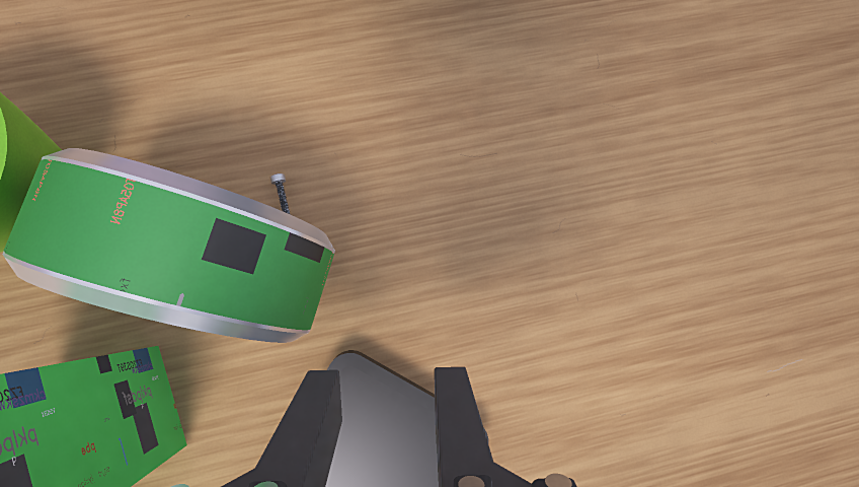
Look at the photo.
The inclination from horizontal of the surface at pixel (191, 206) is 18 deg.
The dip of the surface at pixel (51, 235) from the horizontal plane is 22 deg.
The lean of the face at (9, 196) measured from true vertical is 7 deg.
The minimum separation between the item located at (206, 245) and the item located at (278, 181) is 0.6 centimetres.
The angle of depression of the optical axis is 81 deg.
